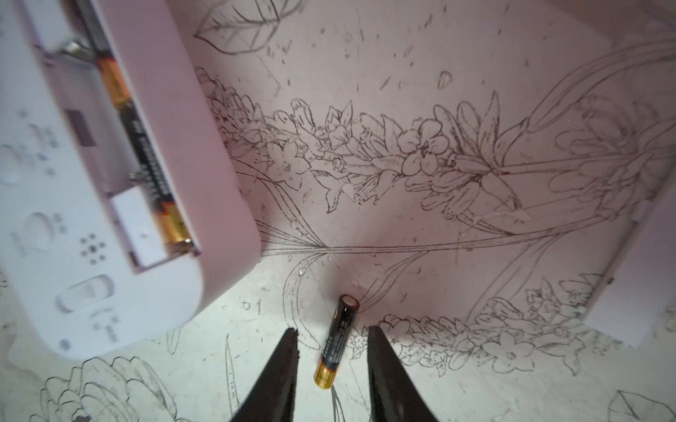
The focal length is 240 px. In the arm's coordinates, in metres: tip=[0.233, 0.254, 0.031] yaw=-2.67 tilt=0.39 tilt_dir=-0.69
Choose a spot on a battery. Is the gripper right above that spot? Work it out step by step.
Battery: at (348, 304)
Spot straight below the gripper: (338, 318)
Error right in the image ≈ 0.005 m
Error up in the image ≈ 0.004 m
Image right, in the arm's axes = (cos(yaw), sin(yaw)) = (cos(-2.67), sin(-2.67)) = (-0.891, -0.454)
Image up, in the arm's axes = (-sin(yaw), cos(yaw)) = (0.454, -0.891)
Move = error right × image right + error up × image up = 0.005 × (-0.891, -0.454) + 0.004 × (0.454, -0.891) = (-0.003, -0.006) m
New position = tip + move = (0.233, 0.254) + (-0.003, -0.006) = (0.230, 0.248) m
Distance to move = √((-0.003)² + (-0.006)²) = 0.007 m
Lined up (within 0.02 m)? 0.007 < 0.02, so yes
